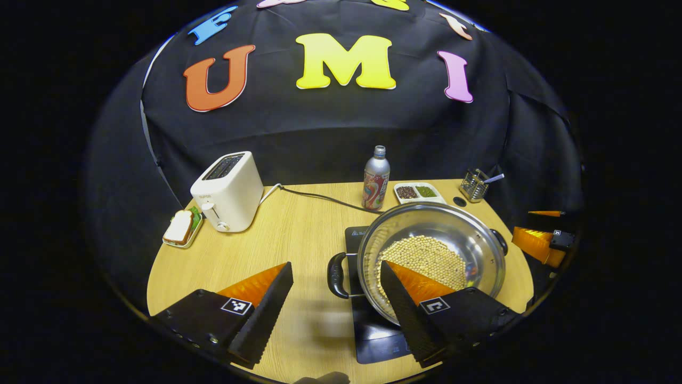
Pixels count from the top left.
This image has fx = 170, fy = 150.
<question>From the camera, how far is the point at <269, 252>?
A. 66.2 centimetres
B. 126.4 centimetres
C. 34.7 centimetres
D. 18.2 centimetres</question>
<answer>C.</answer>
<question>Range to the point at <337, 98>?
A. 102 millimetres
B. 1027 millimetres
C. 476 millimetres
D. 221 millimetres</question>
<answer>C.</answer>
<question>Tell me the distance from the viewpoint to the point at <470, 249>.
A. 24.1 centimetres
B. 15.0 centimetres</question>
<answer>A.</answer>
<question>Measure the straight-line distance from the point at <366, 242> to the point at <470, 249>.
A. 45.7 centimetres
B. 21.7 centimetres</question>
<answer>B.</answer>
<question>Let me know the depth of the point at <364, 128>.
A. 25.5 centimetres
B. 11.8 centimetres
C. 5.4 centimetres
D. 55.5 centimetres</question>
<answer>D.</answer>
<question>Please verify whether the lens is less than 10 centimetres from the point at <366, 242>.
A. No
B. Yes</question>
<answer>A.</answer>
